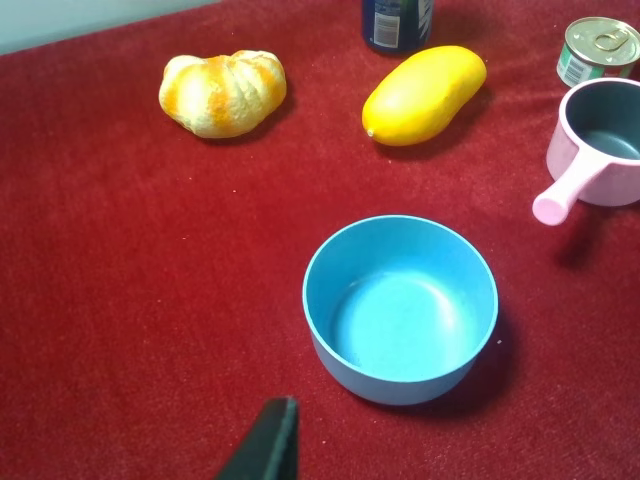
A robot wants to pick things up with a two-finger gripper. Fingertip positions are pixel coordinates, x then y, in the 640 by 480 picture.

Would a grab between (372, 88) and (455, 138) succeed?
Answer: Yes

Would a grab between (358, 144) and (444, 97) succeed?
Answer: No

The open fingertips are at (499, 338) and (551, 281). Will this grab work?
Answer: No

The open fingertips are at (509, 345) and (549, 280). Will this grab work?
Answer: No

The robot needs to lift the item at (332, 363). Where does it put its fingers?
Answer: [[331, 423], [358, 343]]

